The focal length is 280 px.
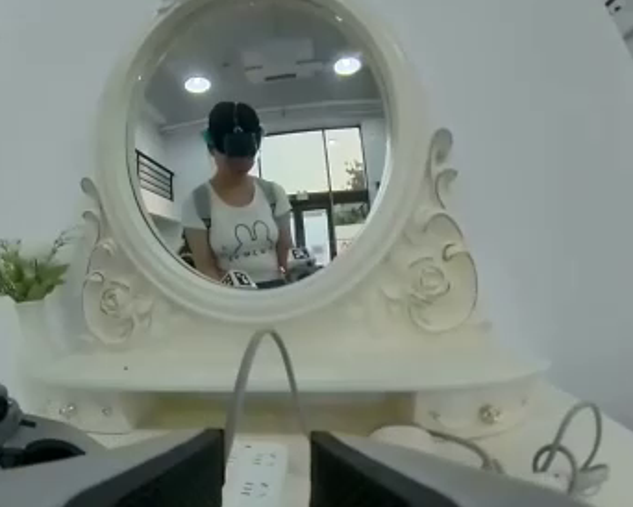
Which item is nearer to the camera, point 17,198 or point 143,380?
point 143,380

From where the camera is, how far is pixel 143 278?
394 millimetres

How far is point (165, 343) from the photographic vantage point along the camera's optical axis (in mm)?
395

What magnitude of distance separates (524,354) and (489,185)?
0.287 m

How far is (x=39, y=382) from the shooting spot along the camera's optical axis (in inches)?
10.25

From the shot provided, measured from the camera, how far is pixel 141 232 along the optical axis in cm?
39.8

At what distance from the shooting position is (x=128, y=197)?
0.404 m

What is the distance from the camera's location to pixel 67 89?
404mm

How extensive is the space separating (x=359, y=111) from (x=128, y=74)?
16.70 inches

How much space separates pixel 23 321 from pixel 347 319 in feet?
1.842

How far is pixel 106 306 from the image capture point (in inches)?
14.94

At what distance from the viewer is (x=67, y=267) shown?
39.1cm

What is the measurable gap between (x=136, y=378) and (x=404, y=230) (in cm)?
42.4

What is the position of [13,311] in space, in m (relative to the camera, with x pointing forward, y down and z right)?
(0.314, 0.089, -0.530)

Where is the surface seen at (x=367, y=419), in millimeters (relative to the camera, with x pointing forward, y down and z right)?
(350, 226, 77)

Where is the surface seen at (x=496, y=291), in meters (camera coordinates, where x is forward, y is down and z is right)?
(0.418, 0.054, 0.290)

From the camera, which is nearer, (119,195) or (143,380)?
(143,380)

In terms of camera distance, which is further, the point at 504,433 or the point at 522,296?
the point at 522,296

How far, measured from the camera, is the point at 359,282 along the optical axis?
0.409 meters

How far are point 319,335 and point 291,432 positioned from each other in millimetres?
144

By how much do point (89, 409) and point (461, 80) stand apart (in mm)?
770
